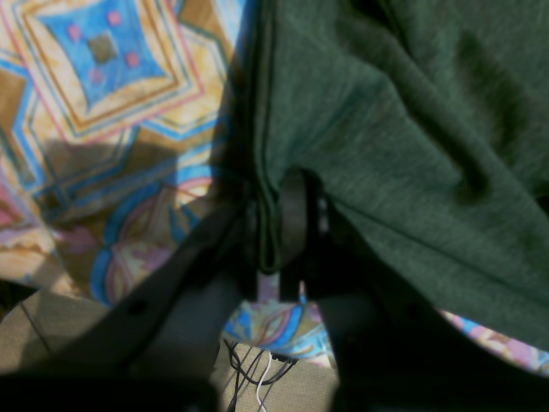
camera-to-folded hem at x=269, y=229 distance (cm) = 10
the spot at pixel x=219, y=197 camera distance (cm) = 12
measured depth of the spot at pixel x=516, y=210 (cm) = 13
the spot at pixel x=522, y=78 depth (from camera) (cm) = 12
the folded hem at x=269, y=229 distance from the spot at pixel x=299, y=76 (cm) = 5
